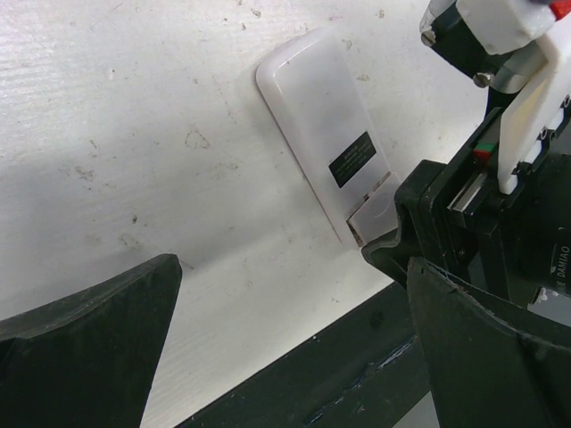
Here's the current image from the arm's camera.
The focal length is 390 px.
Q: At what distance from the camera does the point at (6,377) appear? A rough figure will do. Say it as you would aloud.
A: seven centimetres
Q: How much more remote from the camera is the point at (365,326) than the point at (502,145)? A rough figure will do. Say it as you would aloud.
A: seventeen centimetres
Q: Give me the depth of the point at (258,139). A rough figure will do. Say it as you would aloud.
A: twenty-two centimetres
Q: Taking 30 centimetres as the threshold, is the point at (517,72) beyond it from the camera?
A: no
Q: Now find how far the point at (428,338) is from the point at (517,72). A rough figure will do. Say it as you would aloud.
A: nine centimetres
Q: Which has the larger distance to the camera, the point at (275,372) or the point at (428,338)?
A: the point at (275,372)
